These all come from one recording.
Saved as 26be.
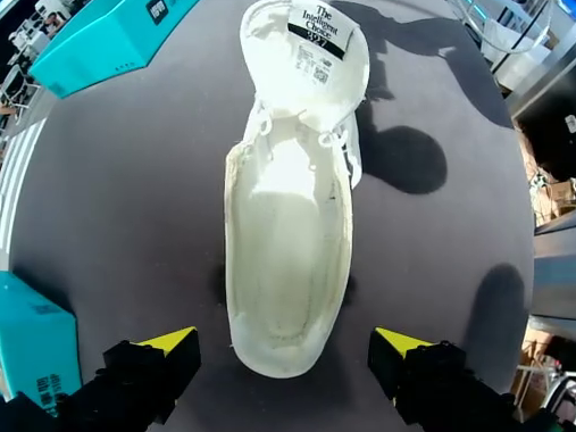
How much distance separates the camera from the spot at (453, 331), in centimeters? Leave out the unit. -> 19.8
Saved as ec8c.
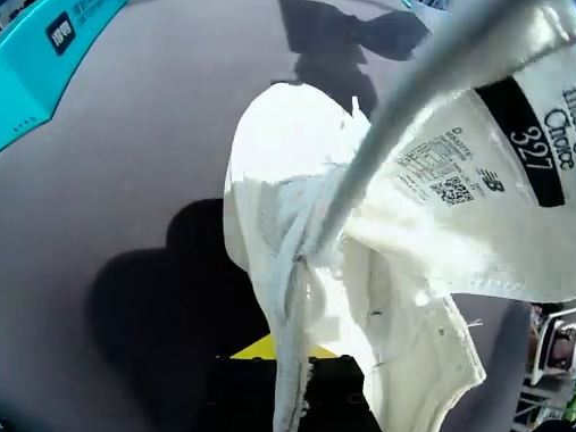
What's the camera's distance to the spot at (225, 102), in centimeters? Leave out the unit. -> 19.4
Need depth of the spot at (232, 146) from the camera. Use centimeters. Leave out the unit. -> 18.2
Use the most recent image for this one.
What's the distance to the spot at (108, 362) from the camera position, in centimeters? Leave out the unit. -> 12.0
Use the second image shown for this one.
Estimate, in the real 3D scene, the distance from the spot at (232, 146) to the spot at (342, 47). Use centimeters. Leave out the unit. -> 20.9
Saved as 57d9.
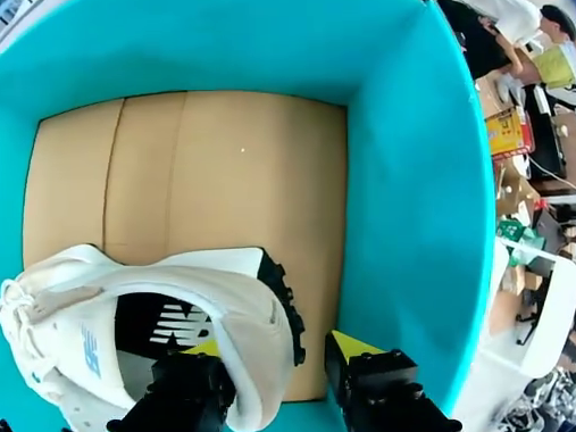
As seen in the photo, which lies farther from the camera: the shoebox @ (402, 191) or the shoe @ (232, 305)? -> shoebox
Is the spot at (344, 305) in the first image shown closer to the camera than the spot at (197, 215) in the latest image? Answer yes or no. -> no
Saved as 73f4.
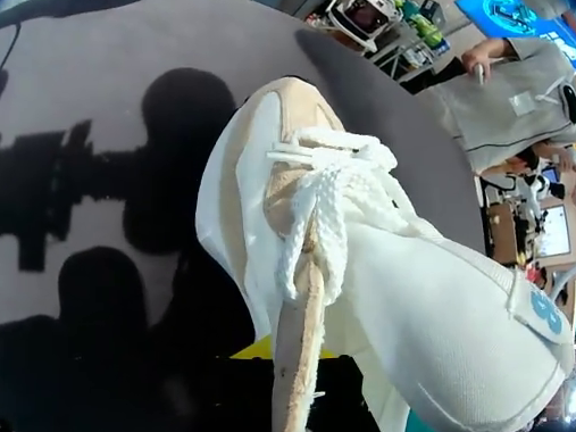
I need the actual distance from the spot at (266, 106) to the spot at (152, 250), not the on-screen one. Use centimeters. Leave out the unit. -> 12.1
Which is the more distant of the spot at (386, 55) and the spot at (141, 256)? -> spot at (386, 55)
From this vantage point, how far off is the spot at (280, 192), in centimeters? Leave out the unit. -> 9.7
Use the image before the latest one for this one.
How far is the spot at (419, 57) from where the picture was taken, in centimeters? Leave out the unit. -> 9.2
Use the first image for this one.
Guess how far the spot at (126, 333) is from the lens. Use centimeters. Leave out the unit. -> 20.9
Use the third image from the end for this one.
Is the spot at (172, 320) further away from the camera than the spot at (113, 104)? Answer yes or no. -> no
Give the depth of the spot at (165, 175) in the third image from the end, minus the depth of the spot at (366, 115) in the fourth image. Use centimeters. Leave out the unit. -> -16.2
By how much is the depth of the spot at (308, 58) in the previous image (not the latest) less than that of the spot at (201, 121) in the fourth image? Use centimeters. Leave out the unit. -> 4.8
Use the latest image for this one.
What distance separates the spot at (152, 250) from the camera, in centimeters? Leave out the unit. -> 14.9
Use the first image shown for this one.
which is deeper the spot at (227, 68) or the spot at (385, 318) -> spot at (227, 68)
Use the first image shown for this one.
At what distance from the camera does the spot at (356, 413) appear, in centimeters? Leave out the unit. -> 18.2
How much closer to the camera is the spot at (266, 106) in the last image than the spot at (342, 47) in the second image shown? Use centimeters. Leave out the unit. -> 12.4
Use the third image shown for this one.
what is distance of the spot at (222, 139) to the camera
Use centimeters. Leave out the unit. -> 18.5
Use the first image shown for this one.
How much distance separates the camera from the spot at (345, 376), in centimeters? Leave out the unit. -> 19.4
